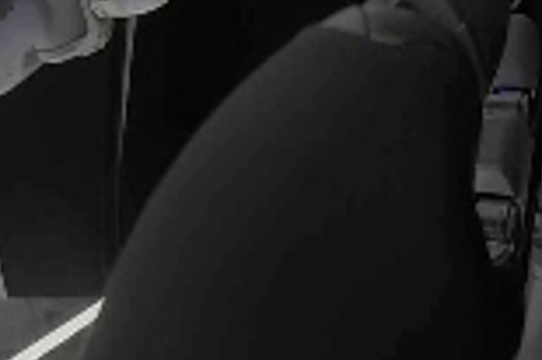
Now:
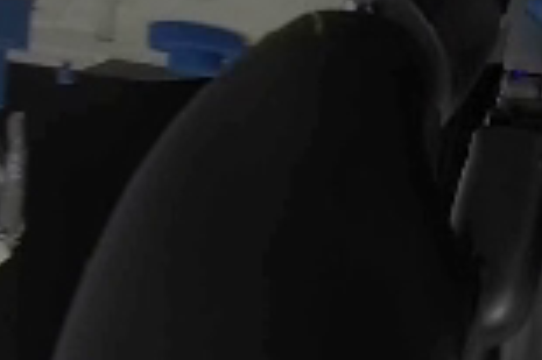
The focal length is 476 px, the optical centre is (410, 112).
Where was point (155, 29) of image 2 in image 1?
out of view
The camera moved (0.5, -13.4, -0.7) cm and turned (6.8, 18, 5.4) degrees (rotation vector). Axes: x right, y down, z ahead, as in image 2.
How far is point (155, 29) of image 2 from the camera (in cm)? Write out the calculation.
Match in image 1: out of view, so can't triangulate
Estimated depth ≈ 24.2 cm
